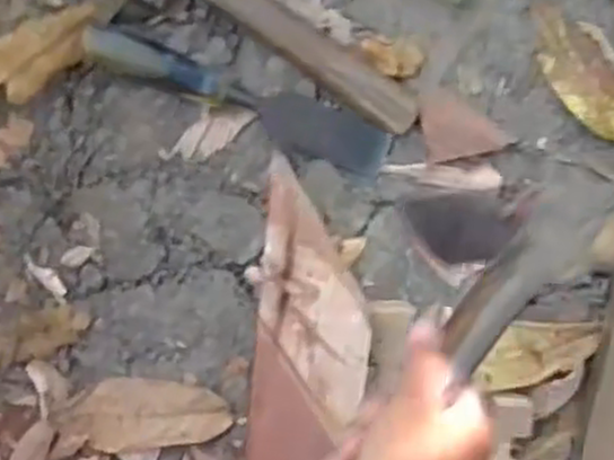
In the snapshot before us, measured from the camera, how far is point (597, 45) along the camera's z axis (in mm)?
674

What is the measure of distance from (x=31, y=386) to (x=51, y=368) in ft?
0.068

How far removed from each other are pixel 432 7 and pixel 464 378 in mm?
336

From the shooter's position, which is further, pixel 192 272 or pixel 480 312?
pixel 192 272

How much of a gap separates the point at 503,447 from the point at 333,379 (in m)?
0.156

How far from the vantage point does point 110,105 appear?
2.225 ft

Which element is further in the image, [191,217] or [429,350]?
[191,217]

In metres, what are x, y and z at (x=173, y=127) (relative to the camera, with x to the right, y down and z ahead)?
(-0.102, -0.080, 0.681)

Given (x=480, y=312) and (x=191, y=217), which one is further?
(x=191, y=217)

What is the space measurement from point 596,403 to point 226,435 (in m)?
0.291

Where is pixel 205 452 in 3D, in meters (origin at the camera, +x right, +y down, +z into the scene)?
(-0.077, 0.174, 0.708)

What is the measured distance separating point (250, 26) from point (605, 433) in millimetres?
414

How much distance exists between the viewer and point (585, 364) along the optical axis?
2.227 ft

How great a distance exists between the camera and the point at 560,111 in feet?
2.253

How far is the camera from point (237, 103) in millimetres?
676

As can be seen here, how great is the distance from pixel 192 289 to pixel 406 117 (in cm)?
21.7

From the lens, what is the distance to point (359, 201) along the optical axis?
0.698 m

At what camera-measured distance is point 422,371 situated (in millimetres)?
449

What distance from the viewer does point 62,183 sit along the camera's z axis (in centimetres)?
69.2

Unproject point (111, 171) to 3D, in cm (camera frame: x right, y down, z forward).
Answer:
(-15.0, -4.6, 69.0)

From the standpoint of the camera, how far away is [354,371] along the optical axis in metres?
0.688
